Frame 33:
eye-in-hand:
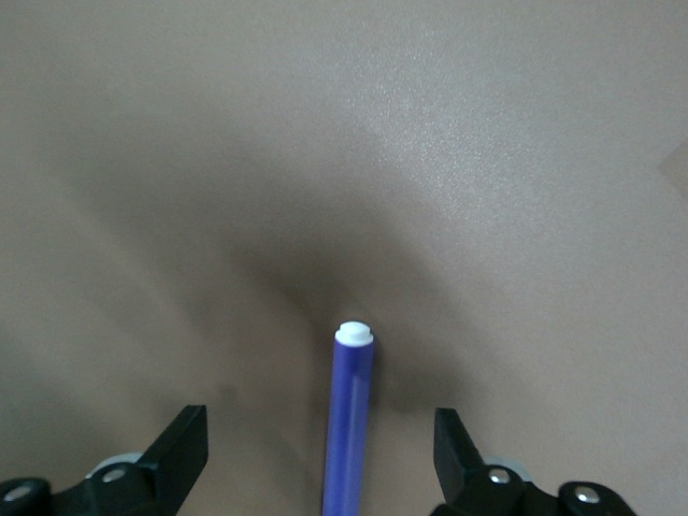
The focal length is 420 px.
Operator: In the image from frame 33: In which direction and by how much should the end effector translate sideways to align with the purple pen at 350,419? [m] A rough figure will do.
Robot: right: 0.01 m
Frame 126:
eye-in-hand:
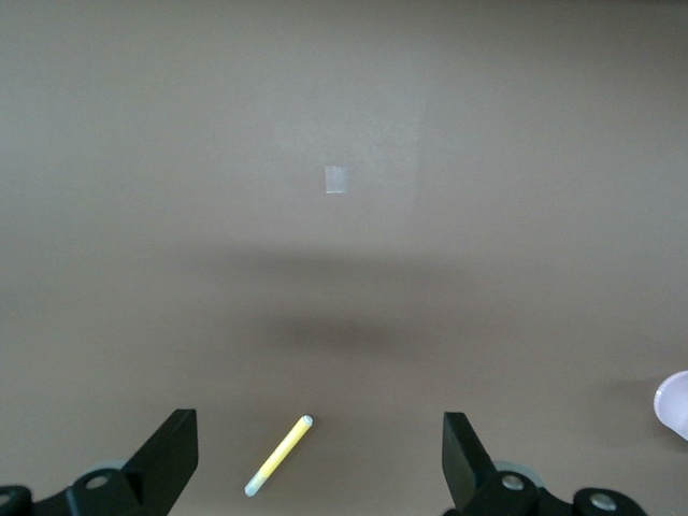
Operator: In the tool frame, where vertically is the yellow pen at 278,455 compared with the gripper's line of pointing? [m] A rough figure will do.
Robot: down: 0.21 m
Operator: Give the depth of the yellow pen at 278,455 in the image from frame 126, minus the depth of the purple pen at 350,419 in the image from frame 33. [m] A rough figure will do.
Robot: 0.35 m
